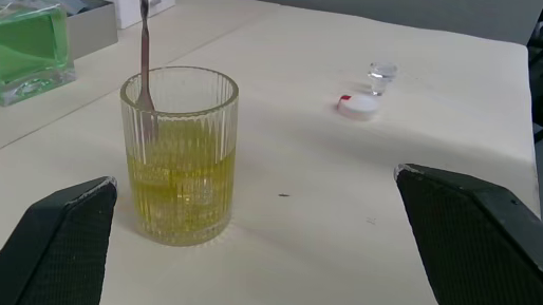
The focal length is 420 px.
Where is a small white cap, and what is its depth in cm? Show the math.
Pixel: (360, 107)
Edge pixels: (337, 107), (378, 107)
Apparent size = 378 - 337 = 41 px
Real size ≈ 4.1 cm
Depth = focal length × real size / apparent size = 420 × 4.1 / 41 = 42.0 cm
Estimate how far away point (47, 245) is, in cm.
6.6
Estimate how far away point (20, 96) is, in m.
0.42
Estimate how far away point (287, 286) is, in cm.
23.6
